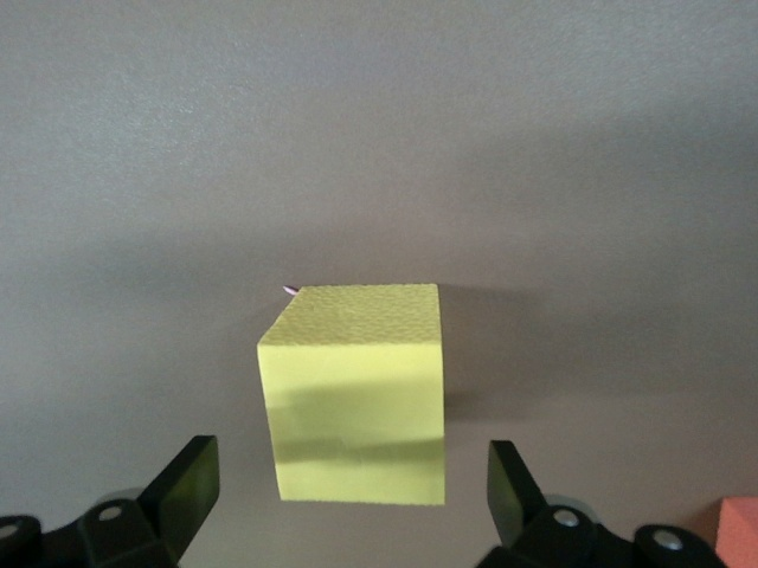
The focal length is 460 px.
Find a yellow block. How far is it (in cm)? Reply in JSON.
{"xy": [357, 398], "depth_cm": 14.6}
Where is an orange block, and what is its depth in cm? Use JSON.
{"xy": [737, 534], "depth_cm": 20.8}
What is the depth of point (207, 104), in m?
0.18
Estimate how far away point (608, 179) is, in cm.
17.6
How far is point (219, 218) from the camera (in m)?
0.20
